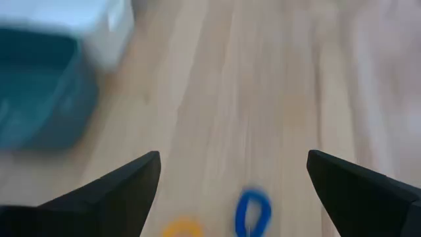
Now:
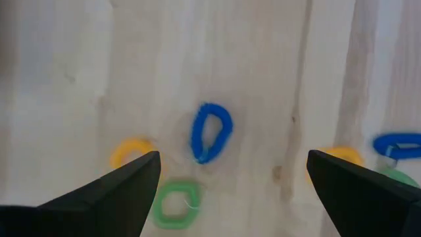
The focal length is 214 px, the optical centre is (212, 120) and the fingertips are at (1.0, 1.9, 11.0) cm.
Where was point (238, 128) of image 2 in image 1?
[276, 213]
